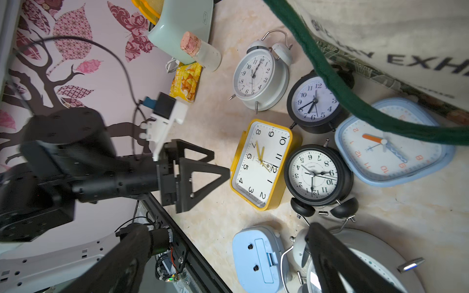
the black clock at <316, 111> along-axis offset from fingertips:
7.6 inches.
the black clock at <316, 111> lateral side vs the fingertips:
Right.
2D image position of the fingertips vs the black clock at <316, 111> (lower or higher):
Lower.
